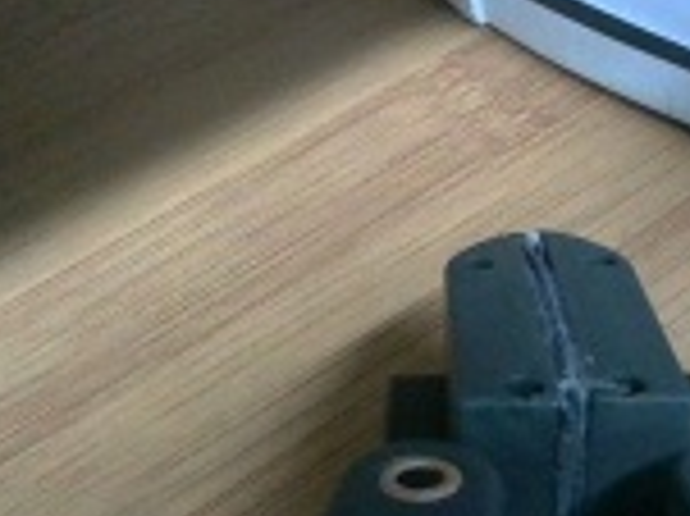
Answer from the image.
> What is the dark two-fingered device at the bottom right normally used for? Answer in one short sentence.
It is used for grasping and holding objects.
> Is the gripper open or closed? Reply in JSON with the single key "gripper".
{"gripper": "closed"}
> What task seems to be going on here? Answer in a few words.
Unclear; no object visibly being handled
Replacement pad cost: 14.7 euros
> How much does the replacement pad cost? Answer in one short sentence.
The replacement pad costs 14.7 euros.
> Between the spot seen at (38, 267) and the point at (125, 25), what's closest to the camera?
The spot seen at (38, 267).
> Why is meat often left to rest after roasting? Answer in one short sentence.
Resting helps the meat keep its juices when it is cut.
